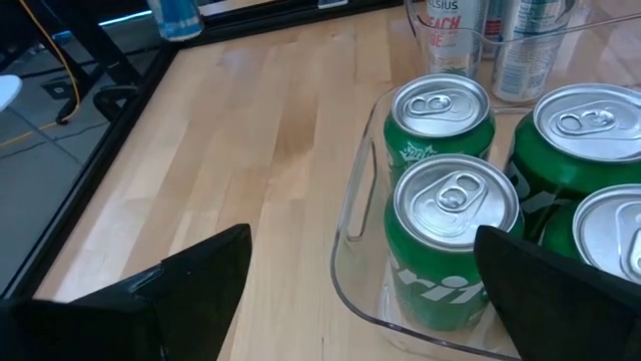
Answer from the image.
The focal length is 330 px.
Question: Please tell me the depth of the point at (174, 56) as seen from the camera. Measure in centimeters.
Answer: About 59.3 centimeters from the camera.

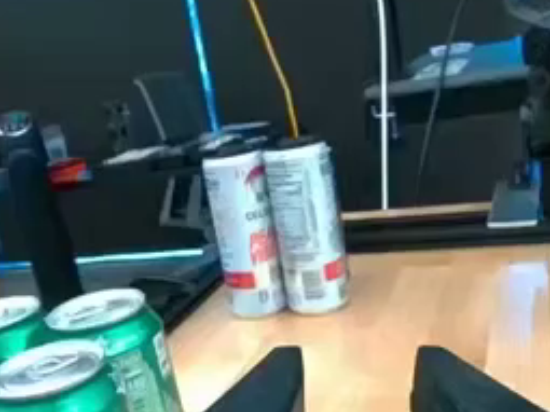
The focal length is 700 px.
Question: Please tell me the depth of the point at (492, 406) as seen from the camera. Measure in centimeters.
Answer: About 8.1 centimeters from the camera.

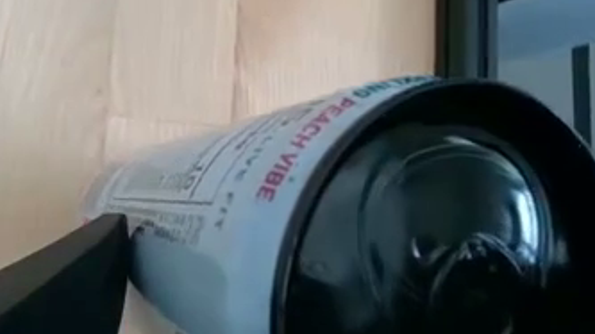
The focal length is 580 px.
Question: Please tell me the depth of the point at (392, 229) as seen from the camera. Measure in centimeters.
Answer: About 8.4 centimeters from the camera.

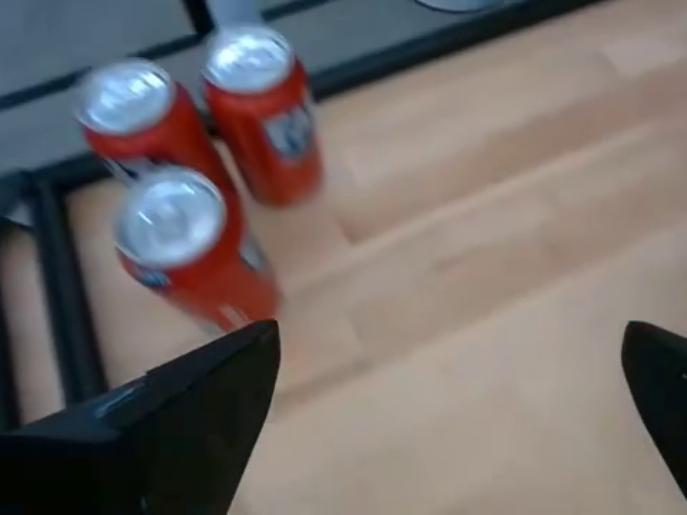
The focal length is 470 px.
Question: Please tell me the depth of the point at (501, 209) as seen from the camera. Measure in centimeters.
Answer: About 37.0 centimeters from the camera.

